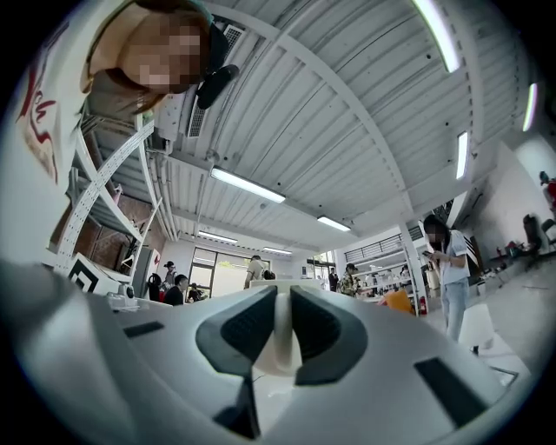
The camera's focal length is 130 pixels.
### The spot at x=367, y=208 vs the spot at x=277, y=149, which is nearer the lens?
the spot at x=277, y=149

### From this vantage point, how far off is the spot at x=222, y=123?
about 4.7 feet

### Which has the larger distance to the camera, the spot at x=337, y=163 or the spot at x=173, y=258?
the spot at x=173, y=258

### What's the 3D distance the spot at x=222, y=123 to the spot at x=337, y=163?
about 6.0 feet

